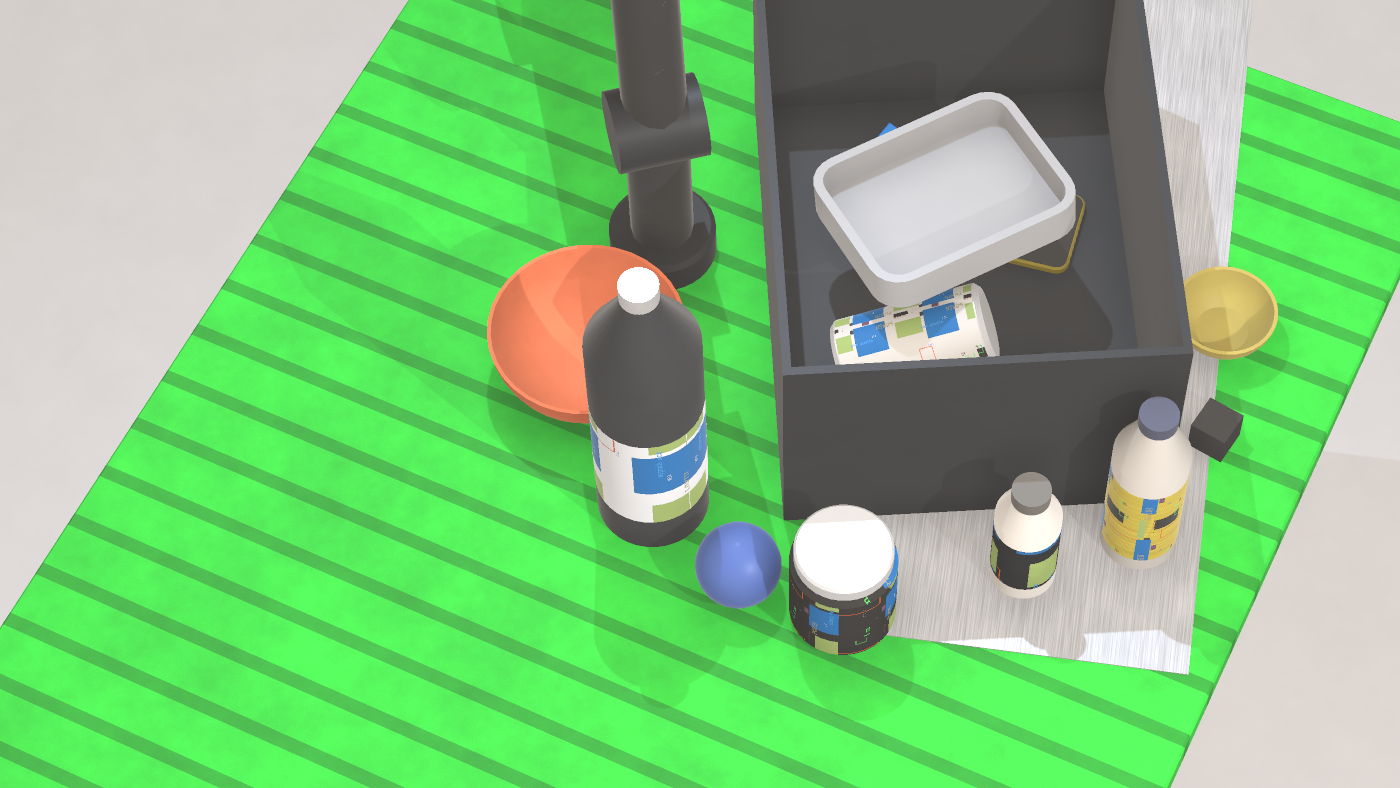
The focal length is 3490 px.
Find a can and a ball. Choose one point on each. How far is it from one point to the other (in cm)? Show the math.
Can: at (919, 330), depth ≈ 272.0 cm
Ball: at (738, 565), depth ≈ 264.3 cm
Offset across the image ≈ 22.9 cm
Depth offset = 272.0 - 264.3 = 7.7 cm
Distance = √(offset across the image² + depth offset²) = √(22.9² + 7.7²) = 24.2 cm
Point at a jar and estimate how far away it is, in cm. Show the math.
Pixel: (843, 580)
Opposite edges: (843, 505), (843, 654)
Apparent size = 654 - 505 = 149 px
Real size ≈ 11.9 cm
Distance = focal length · real size / apparent size = 3490 · 11.9 / 149 = 278.7 cm
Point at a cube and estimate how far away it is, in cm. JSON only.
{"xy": [1215, 429], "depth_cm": 273.1}
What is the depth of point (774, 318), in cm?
268.2
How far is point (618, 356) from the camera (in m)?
2.51
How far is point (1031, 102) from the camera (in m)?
2.93
